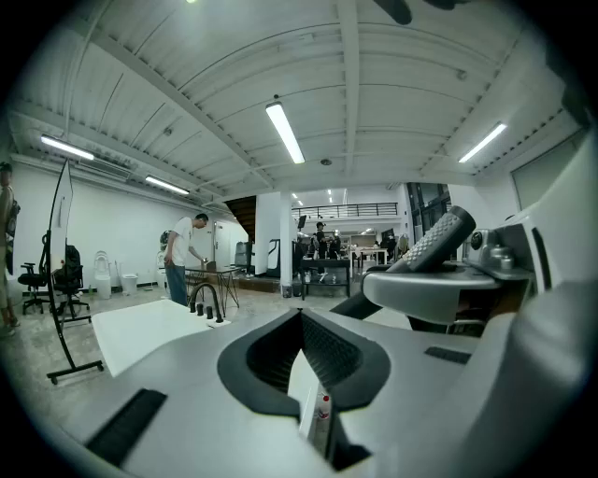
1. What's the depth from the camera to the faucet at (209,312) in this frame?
~86.5 centimeters.
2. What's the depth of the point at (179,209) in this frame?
~403.5 centimeters.
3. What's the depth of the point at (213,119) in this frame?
~153.7 centimeters.
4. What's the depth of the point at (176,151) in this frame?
~202.0 centimeters.
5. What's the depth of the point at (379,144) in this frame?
~212.3 centimeters.
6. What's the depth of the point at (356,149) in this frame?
~236.8 centimeters.
